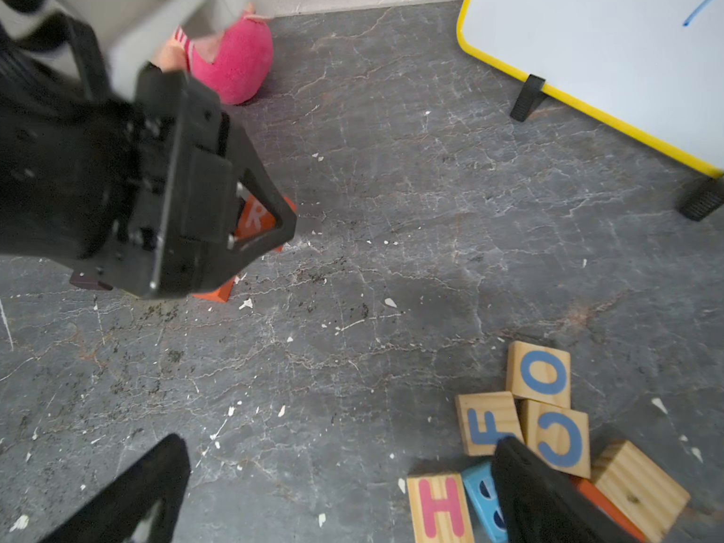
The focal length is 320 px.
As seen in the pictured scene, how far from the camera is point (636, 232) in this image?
23.1cm

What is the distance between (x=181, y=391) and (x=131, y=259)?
16.1 cm

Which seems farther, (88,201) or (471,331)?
(471,331)

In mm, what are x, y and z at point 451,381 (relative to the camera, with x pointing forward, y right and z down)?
(207, 57, 66)

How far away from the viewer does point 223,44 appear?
276mm

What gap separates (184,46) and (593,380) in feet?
1.36

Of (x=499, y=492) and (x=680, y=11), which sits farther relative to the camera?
(x=680, y=11)

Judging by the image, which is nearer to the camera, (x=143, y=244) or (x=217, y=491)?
(x=143, y=244)

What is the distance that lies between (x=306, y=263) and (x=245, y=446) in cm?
12.7

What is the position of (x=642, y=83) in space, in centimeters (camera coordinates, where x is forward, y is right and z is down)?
(22.5, 19.0, -12.0)

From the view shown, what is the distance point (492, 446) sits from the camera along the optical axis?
0.18 m

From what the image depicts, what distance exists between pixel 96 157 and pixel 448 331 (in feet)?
0.66

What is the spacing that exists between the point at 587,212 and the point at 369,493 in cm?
23.4

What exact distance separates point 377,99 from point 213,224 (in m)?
0.26

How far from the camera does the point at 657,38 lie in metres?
0.21

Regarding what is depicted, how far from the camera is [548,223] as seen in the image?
241mm

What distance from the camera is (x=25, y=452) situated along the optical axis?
21.8cm

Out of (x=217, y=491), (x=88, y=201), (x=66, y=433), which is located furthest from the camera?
(x=66, y=433)

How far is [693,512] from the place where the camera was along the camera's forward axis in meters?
0.17

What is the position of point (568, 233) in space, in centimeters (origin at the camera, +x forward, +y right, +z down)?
(23.6, 14.8, -2.6)

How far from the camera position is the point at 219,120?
0.10m

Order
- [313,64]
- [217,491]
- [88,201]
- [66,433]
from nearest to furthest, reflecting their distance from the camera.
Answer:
[88,201] → [217,491] → [66,433] → [313,64]

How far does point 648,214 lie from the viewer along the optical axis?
235 millimetres
